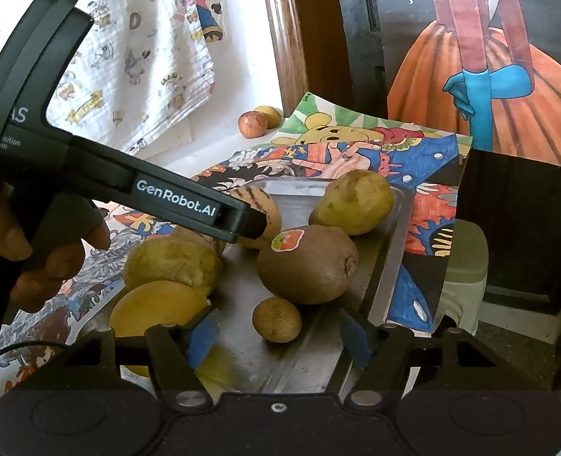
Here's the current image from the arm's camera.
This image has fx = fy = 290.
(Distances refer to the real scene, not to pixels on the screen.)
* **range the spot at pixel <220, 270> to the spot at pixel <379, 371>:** 16.4 centimetres.
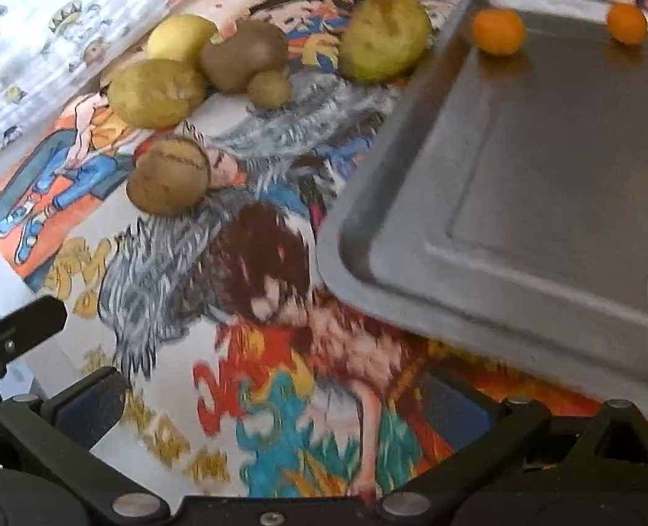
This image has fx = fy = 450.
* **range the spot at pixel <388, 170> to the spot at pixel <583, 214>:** 10.2 centimetres.
